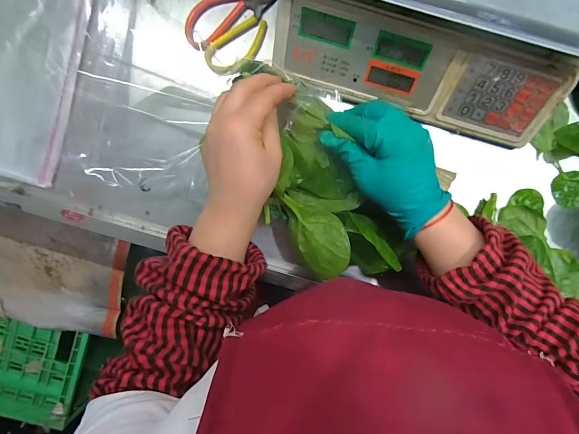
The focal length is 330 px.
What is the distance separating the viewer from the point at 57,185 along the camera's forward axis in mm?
452

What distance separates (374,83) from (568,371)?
0.338 meters

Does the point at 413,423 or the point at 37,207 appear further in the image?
the point at 37,207

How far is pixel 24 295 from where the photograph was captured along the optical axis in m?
0.688

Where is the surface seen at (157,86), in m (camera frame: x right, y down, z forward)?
(-0.163, -0.164, 0.444)

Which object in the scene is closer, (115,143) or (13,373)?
(115,143)

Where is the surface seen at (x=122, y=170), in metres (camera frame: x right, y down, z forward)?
(-0.199, -0.055, 0.425)

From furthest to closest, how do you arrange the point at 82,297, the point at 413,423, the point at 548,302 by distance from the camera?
the point at 82,297, the point at 548,302, the point at 413,423

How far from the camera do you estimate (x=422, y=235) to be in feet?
0.968

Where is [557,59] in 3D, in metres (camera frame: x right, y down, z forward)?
(0.273, -0.159, 0.322)

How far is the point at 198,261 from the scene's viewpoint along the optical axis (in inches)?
11.22

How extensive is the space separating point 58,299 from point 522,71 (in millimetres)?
828

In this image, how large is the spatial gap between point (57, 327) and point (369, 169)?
2.287 feet

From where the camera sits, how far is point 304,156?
332 mm

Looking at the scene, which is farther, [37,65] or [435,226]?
[37,65]

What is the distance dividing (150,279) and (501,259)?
31.2cm

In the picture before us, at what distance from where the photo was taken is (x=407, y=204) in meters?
0.290

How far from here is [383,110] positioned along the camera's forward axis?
28.9 centimetres

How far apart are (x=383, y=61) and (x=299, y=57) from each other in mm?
96

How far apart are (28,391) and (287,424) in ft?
2.528

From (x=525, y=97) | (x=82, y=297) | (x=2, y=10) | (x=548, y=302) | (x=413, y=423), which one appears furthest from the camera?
(x=82, y=297)

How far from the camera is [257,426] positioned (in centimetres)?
17.8

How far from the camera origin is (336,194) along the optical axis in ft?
1.139
